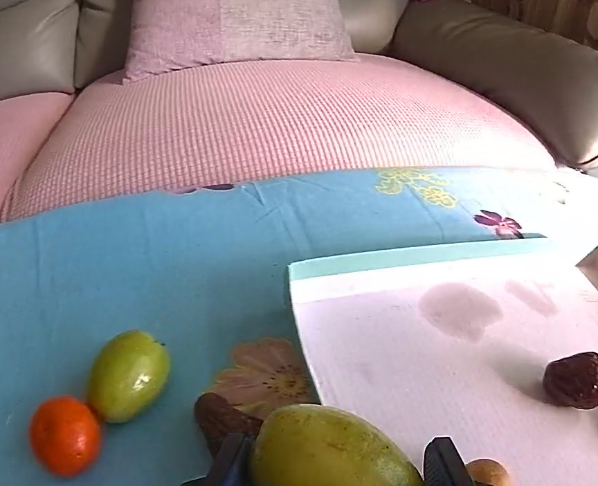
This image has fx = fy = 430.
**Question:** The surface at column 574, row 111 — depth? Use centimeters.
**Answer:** 55.2 centimeters

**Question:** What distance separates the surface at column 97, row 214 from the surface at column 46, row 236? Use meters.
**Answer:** 0.047 meters

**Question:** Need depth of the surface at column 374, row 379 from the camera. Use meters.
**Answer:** 0.217 meters

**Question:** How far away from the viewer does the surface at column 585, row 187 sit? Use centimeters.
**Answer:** 45.9 centimeters

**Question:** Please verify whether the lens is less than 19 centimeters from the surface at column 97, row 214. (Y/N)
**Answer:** N

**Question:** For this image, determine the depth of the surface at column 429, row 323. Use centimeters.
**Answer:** 25.3 centimeters

